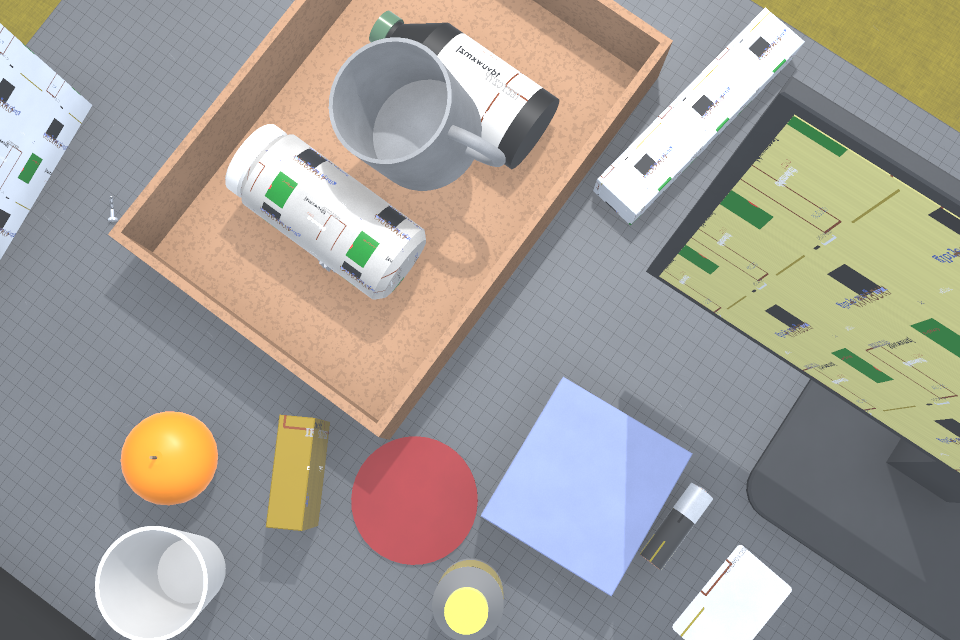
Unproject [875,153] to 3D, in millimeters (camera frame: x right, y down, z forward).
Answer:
(140, -59, 357)

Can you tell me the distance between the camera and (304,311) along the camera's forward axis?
83.2 cm

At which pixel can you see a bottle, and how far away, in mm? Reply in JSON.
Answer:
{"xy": [468, 600], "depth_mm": 688}

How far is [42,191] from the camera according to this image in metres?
0.85

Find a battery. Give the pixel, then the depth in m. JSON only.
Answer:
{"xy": [676, 526], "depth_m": 0.783}

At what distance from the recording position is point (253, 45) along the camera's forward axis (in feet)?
2.85

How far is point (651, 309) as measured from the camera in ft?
2.72

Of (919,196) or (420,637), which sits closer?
(919,196)

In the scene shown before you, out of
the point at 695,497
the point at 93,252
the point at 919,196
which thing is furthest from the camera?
the point at 93,252

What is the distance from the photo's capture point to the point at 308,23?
825mm

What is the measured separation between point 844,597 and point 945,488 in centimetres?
11.7

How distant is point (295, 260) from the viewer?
83.8 centimetres

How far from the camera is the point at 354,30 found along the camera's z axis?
866 mm

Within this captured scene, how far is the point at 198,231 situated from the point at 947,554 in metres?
0.66

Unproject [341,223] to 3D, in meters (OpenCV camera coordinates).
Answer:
(-0.104, -0.072, 0.757)

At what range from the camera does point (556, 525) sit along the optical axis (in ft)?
2.45

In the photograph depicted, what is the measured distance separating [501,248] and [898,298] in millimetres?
417

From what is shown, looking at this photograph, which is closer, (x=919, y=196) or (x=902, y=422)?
(x=919, y=196)

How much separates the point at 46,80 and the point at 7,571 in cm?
39.1
